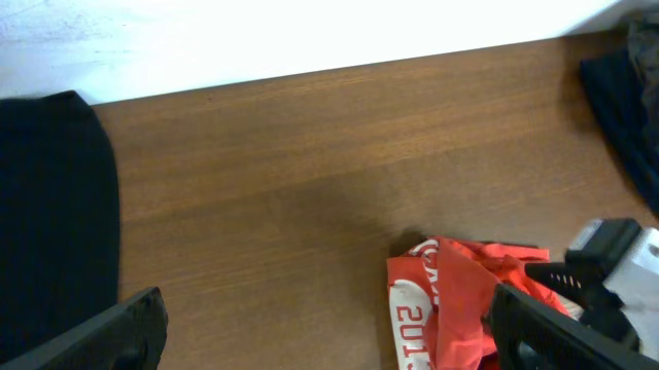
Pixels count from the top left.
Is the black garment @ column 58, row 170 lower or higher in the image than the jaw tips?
higher

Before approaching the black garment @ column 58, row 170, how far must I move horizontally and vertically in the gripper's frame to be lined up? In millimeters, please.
left: 306, then down: 76

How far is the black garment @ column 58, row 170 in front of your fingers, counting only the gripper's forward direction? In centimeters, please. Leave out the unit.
27.0

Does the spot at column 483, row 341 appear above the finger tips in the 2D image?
no

